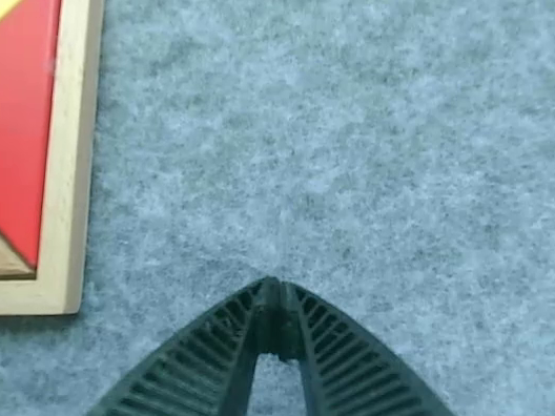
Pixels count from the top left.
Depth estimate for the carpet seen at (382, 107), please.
~5.7 inches
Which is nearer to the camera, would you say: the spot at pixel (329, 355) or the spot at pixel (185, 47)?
The spot at pixel (329, 355)
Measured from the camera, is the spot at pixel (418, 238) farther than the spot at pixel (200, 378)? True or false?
True
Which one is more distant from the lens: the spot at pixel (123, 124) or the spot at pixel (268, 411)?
The spot at pixel (123, 124)
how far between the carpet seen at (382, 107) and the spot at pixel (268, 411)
~3.8 inches
